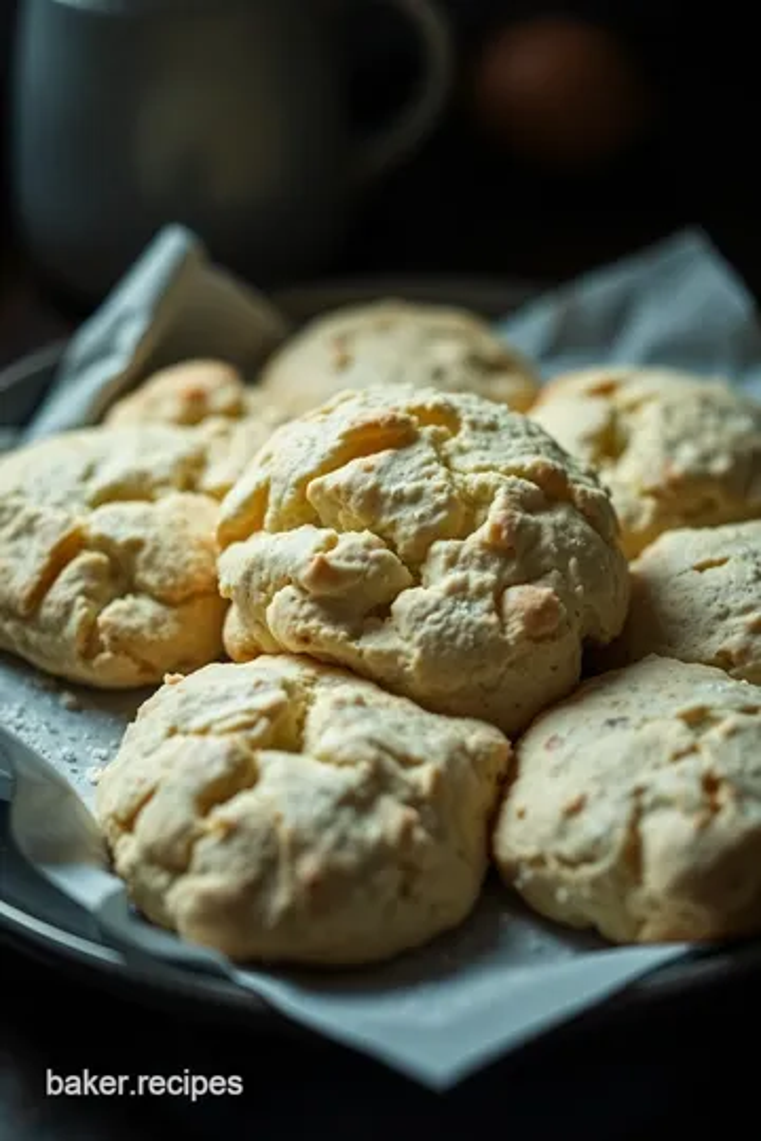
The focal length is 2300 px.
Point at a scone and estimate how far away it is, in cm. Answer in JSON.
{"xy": [301, 814], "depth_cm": 40.7}
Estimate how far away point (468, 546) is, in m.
0.436
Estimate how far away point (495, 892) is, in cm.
42.4
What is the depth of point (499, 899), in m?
0.423
